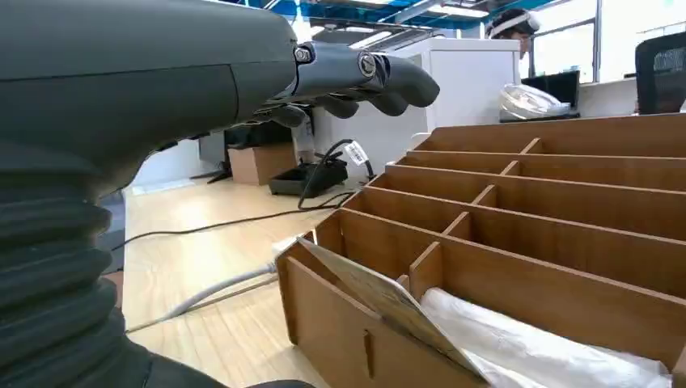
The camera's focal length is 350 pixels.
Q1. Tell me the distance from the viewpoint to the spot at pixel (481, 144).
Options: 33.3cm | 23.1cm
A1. 23.1cm

